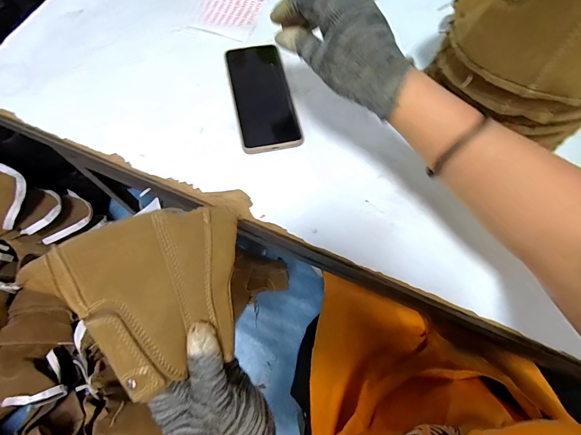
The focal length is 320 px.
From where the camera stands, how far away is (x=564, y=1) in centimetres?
21.7

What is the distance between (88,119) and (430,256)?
0.45m

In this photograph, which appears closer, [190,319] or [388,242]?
[190,319]

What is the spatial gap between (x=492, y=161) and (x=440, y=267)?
14.2 centimetres

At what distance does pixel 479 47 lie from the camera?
0.27 meters

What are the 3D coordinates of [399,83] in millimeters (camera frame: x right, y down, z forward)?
(92, -113, 268)

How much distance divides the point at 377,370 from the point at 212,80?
1.557ft

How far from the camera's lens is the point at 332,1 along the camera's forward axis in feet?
0.88

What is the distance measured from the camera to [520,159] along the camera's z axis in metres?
0.25

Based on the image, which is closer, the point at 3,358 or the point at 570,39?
the point at 570,39

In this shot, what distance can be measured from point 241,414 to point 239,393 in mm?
14

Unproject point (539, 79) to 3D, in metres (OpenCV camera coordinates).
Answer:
(0.199, -0.110, 0.252)

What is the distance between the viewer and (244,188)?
37.1cm

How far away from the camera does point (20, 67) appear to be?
42.2cm

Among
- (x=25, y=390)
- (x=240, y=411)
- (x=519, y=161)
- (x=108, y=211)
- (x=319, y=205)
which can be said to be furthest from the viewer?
(x=108, y=211)

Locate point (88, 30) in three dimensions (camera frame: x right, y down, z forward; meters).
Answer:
(-0.288, -0.267, 0.451)

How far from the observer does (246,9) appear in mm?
477

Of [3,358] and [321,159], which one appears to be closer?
[321,159]

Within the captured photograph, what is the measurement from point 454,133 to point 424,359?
33.0cm

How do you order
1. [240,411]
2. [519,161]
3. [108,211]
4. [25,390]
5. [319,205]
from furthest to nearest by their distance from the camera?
[108,211]
[25,390]
[319,205]
[519,161]
[240,411]

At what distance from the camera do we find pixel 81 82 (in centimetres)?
42.8

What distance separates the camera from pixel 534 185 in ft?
0.81

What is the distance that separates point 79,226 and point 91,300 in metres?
0.89
